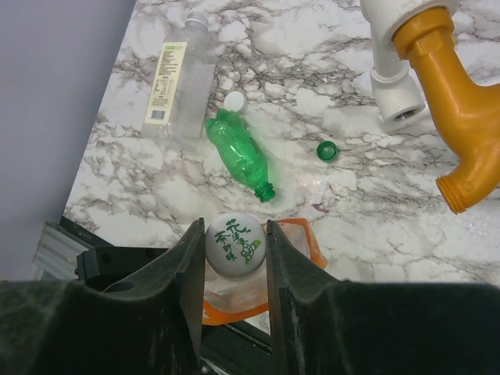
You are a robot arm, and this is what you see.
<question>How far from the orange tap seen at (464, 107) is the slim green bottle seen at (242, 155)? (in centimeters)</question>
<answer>33.5</answer>
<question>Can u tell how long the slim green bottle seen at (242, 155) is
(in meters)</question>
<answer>0.154</answer>
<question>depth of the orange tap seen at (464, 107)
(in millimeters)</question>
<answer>140</answer>
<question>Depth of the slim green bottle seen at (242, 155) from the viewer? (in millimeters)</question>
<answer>456</answer>
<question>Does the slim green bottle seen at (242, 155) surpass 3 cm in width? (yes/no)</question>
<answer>Yes.</answer>
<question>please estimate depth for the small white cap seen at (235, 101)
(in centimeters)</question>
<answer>52.2</answer>
